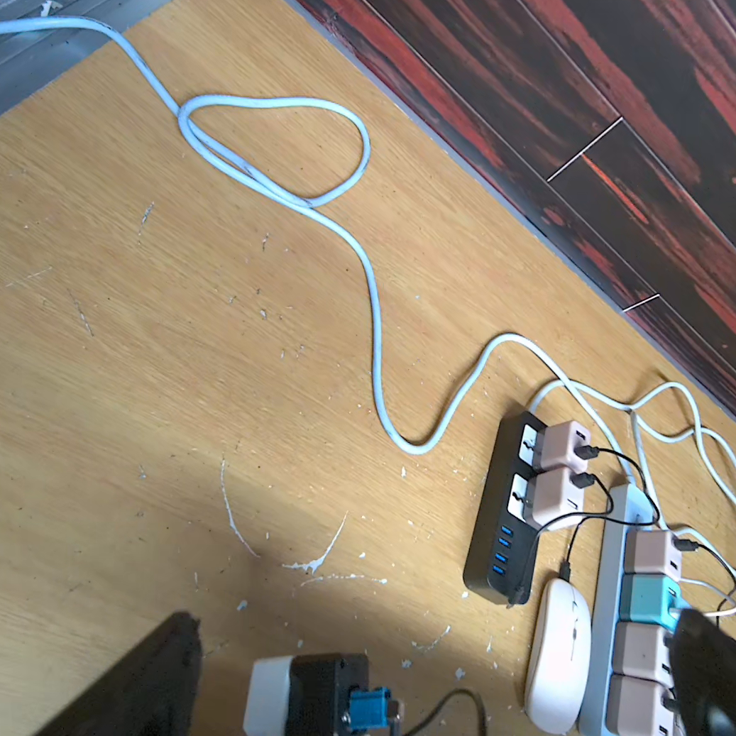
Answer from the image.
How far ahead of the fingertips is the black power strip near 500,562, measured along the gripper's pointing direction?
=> 22 centimetres
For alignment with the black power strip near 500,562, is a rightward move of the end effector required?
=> yes
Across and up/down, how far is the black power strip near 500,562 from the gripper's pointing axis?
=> right by 6 centimetres and down by 23 centimetres
